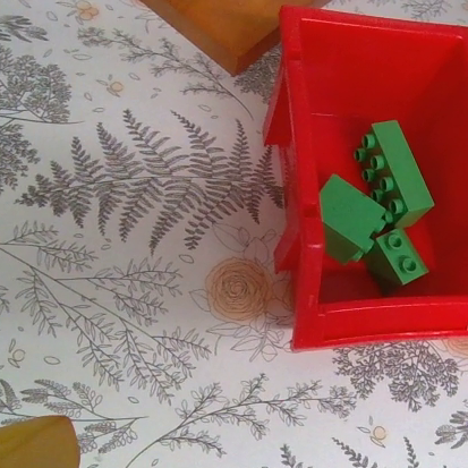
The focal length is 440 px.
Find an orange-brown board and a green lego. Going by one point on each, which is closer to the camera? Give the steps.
Orange-brown board: at (235, 31), depth ≈ 30.7 cm
Green lego: at (391, 172), depth ≈ 27.3 cm
Compare the depths: 27.3 < 30.7
Closer to the camera: green lego
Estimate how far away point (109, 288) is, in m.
0.250
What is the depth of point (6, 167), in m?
0.260
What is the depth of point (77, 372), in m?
0.233
